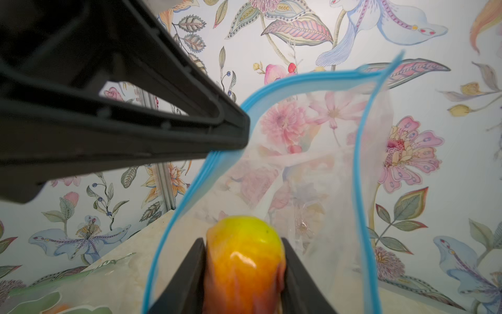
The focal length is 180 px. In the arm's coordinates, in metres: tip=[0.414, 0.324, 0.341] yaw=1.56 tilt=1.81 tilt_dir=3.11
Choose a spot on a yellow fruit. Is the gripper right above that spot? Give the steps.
Yellow fruit: at (246, 257)
Spot straight below the gripper: below the picture
Offset right in the picture ≈ 0.002 m
Offset up in the picture ≈ -0.027 m (as if seen from straight overhead; perspective puts the point's pixel above the landing spot)
Picture right, in the arm's axes = (cos(yaw), sin(yaw)) = (cos(1.56), sin(1.56)) = (0.011, 1.000)
Picture up, in the arm's axes = (-sin(yaw), cos(yaw)) = (-1.000, 0.011)
Move = offset right × picture right + offset up × picture up = 0.002 × (0.011, 1.000) + (-0.027) × (-1.000, 0.011) = (0.027, 0.002) m
Target = tip + move = (0.414, 0.324) + (0.027, 0.002) = (0.441, 0.326) m
Length of the move = √(0.027² + 0.002²) = 0.027 m
Lined up (within 0.02 m)? 0.027 ≥ 0.02, so no
